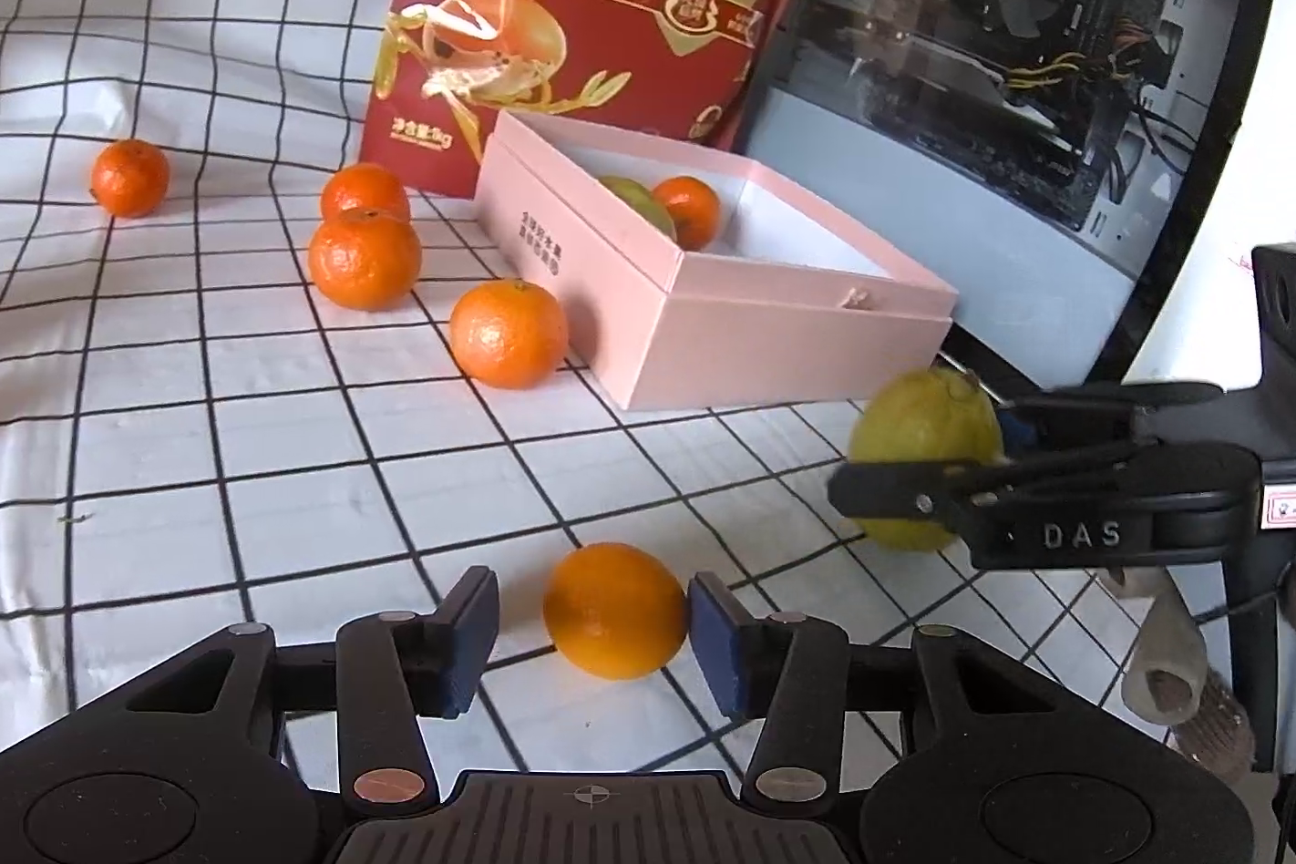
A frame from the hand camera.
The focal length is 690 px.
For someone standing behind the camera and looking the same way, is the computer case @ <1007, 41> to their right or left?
Right

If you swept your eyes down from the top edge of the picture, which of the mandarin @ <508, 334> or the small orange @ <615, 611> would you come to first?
The mandarin

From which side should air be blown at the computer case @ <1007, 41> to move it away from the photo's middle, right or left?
Left

